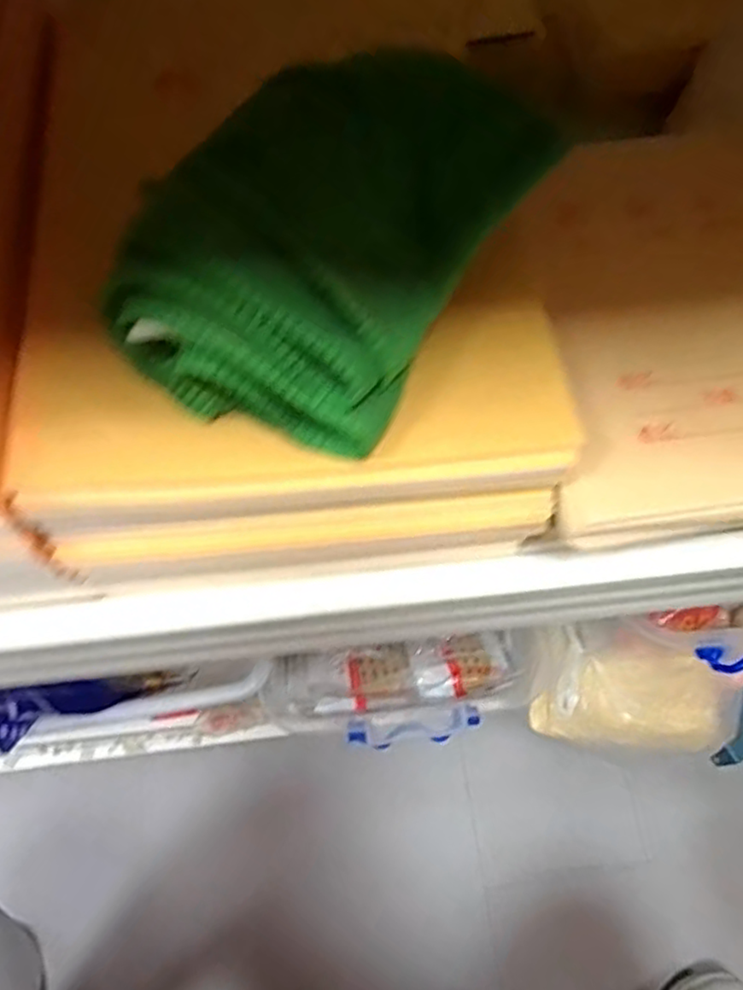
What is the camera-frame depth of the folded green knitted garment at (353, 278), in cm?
21.7
